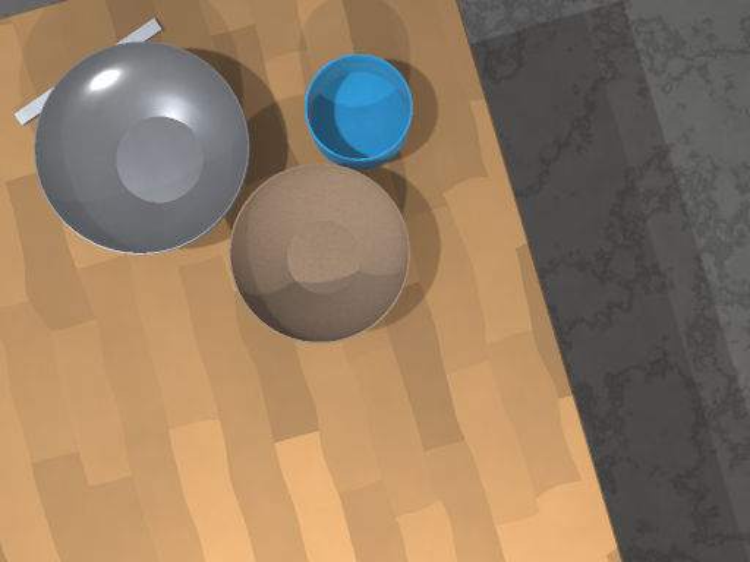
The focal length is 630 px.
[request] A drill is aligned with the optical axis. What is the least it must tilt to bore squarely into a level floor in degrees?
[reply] 2 deg.
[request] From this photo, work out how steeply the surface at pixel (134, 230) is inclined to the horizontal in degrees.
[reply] 33 deg.
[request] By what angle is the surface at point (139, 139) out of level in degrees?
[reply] 0 deg.
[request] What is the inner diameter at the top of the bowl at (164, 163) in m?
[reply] 0.167 m.
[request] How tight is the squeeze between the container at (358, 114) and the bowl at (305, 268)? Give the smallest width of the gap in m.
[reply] 0.009 m.
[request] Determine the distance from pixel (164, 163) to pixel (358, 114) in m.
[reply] 0.170 m.
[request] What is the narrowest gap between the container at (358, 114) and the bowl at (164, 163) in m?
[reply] 0.047 m.
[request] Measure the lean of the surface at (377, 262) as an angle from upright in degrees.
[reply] 51 deg.
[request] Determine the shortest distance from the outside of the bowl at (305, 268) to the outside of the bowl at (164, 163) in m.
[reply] 0.008 m.
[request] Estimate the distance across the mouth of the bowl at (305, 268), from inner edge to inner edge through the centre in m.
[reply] 0.138 m.
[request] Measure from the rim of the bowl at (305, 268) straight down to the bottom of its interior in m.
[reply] 0.042 m.
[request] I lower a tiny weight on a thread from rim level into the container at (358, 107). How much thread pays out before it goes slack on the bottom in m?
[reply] 0.034 m.
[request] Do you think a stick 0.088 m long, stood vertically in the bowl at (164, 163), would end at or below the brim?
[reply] No.
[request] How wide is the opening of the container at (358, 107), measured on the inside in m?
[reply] 0.082 m.
